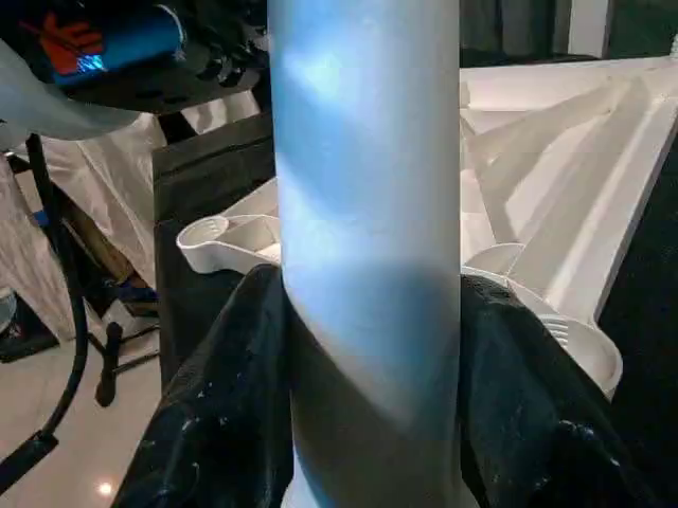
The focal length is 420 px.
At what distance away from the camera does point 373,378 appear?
0.086 m

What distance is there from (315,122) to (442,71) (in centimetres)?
2.7

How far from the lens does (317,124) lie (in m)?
0.082

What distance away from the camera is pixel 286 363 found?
0.092 metres

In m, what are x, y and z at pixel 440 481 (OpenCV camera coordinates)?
(0.022, 0.050, 0.094)

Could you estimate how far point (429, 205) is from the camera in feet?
0.274

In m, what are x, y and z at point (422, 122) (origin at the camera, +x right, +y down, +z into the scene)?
(0.016, -0.026, 0.081)

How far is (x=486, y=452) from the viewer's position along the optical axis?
0.078m

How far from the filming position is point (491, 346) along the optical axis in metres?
0.079

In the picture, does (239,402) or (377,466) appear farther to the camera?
(377,466)

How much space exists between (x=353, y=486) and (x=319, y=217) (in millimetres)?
59

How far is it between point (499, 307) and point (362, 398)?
0.109 ft

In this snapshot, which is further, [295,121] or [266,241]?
[266,241]

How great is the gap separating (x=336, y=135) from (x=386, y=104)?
1.1 centimetres

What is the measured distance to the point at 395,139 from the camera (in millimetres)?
80

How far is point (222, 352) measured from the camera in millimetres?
71

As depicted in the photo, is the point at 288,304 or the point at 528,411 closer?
the point at 528,411

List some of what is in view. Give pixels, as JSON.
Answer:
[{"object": "corner socket", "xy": [567, 339]}]
